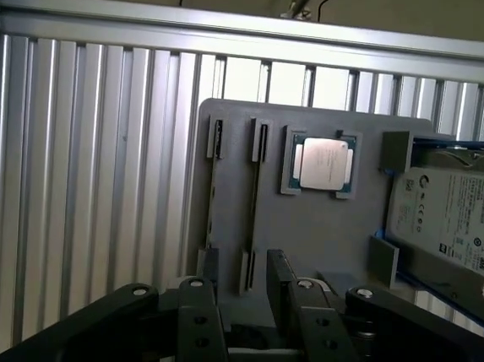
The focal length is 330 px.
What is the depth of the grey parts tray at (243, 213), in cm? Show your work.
Physical span: about 17.2 cm
Opposite edges: (191, 207), (382, 225)
Span in pixels = sqrt((382 - 191)^2 + (225 - 207)^2) = 192 px
Depth = focal length * physical span / span in pixels = 330 * 17.2 / 192 = 29.6 cm
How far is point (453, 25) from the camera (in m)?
1.14
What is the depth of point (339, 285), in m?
0.27
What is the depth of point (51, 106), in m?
0.29
